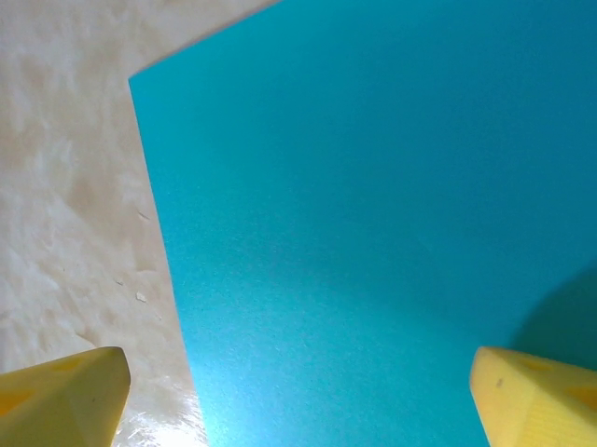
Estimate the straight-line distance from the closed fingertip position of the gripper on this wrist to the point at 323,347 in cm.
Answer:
2.9

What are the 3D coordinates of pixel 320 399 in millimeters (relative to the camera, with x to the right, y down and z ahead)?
(8, 60, 126)

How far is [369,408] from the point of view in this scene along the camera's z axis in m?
0.117

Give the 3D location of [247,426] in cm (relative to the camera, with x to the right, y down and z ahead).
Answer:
(-2.1, 8.2, 14.9)

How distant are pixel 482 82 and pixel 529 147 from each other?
0.059 feet

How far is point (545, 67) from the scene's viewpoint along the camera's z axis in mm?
77

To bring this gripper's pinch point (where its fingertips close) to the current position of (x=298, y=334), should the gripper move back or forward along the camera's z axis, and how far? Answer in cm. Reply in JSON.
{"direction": "forward", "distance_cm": 3.2}

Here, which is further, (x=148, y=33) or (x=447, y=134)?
(x=148, y=33)

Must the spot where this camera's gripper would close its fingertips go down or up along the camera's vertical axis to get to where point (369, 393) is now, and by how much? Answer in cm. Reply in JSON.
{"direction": "down", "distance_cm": 1.7}

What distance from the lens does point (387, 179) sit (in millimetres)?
99

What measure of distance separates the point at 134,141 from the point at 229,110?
52 millimetres

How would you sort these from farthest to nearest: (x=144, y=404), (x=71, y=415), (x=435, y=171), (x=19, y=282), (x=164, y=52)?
1. (x=19, y=282)
2. (x=144, y=404)
3. (x=164, y=52)
4. (x=435, y=171)
5. (x=71, y=415)

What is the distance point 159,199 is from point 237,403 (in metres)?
0.089

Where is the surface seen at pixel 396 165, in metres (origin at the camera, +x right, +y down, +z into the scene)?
(0.026, -0.016, 0.097)

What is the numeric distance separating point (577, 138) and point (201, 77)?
10.9 centimetres

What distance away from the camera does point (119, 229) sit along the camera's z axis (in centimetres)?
16.7

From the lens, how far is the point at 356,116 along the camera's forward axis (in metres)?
0.100

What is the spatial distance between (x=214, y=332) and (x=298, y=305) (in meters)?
0.045

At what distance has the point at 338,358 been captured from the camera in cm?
11.9

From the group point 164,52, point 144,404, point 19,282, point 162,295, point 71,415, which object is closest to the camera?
point 71,415

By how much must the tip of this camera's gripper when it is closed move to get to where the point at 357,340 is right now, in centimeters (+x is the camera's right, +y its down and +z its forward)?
(1.8, 0.0, 2.1)

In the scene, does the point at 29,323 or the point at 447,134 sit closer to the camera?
the point at 447,134

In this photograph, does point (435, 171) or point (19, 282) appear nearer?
point (435, 171)

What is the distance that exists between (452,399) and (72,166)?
18.9cm

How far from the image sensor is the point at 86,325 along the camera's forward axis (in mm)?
203

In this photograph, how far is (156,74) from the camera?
136mm

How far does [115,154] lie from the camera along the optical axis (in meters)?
0.158
